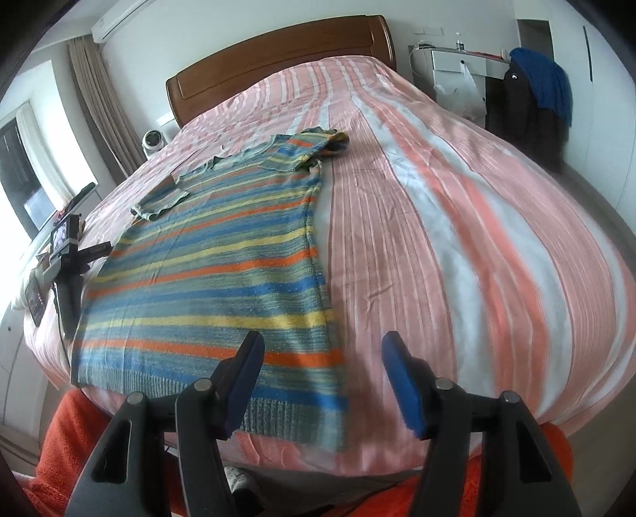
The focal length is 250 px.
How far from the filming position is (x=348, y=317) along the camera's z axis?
0.166 metres

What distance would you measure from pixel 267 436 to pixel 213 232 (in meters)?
0.222

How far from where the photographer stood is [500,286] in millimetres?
146

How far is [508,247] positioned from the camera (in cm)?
16.2

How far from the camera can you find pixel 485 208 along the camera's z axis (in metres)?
0.197

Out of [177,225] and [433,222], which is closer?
[433,222]

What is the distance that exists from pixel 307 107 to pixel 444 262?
2.783ft

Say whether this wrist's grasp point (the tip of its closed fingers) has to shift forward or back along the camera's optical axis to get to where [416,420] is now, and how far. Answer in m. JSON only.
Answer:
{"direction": "back", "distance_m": 0.065}

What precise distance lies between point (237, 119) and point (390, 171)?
1050 millimetres

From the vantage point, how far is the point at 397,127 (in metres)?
0.386

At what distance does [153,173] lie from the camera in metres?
0.689

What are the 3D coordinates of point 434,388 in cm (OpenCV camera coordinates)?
(3.9, 4.0, 7.0)

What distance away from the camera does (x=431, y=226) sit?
202mm

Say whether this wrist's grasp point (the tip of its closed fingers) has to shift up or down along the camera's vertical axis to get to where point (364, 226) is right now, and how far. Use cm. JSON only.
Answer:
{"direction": "up", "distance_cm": 7.9}

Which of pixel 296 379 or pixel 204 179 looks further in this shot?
pixel 204 179

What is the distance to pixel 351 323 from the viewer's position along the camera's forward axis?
0.163m

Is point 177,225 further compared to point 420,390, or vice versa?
point 177,225

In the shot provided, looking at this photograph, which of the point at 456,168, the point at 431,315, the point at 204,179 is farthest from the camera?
the point at 204,179

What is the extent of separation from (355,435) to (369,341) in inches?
2.55

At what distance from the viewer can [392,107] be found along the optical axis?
0.472 m

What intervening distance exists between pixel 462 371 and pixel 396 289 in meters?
0.076

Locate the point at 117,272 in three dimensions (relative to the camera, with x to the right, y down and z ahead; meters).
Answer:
(-0.306, 0.000, 0.271)

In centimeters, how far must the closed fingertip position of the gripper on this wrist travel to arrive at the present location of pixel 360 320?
4.3

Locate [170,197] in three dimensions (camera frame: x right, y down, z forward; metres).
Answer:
(-0.303, -0.151, 0.404)

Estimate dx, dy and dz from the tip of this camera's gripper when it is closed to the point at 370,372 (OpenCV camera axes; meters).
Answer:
(0.030, 0.027, 0.015)

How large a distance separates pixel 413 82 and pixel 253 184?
6.018 feet

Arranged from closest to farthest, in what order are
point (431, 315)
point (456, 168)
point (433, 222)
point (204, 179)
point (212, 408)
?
point (212, 408), point (431, 315), point (433, 222), point (456, 168), point (204, 179)
